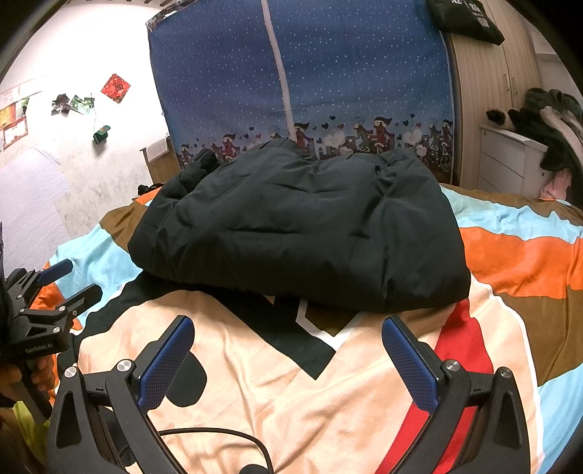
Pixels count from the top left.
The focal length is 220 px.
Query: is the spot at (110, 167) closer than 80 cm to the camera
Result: No.
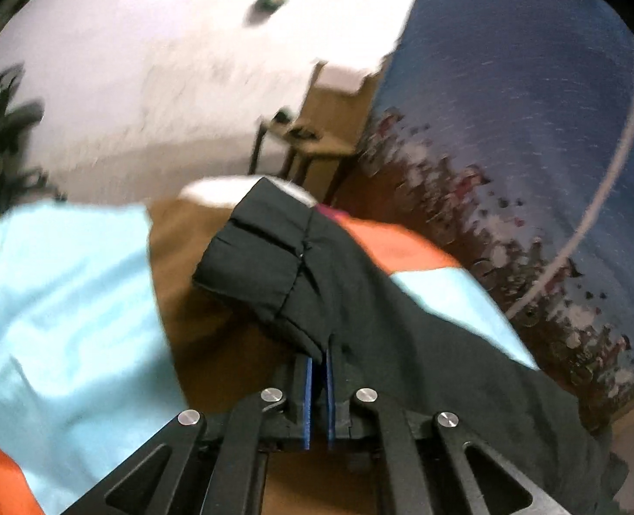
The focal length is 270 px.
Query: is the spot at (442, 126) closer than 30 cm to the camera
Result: No.
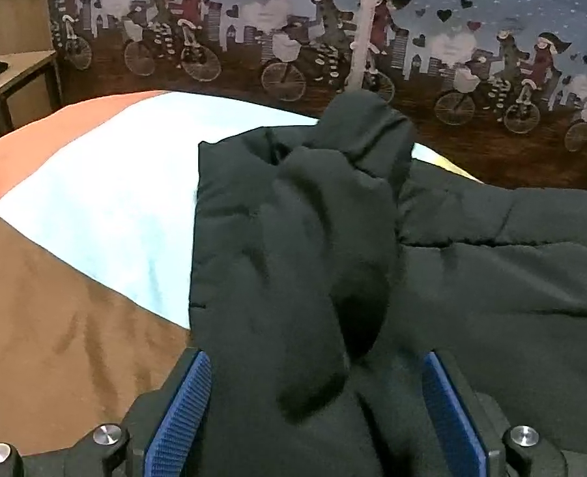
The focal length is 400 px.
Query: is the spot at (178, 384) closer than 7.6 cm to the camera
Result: No.
